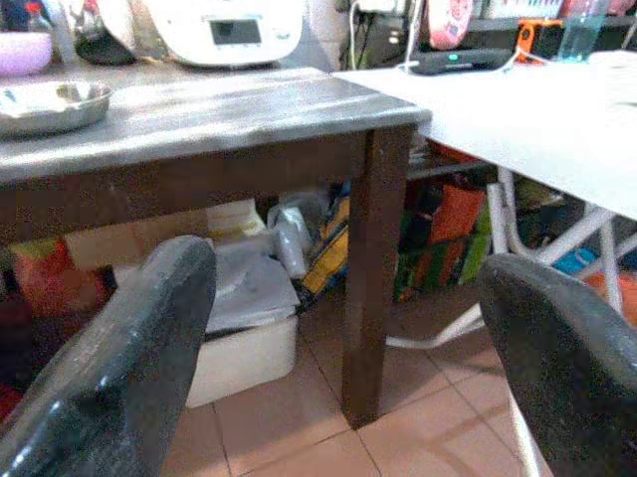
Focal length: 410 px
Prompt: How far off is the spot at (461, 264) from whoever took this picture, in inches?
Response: Around 47 in.

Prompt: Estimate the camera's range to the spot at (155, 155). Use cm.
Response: Around 40 cm.

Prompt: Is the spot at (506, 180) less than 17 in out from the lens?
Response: No.

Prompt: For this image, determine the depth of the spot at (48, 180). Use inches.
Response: Around 16 in.

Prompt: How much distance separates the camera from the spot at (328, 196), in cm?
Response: Around 116 cm.

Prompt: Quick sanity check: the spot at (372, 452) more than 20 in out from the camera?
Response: Yes.

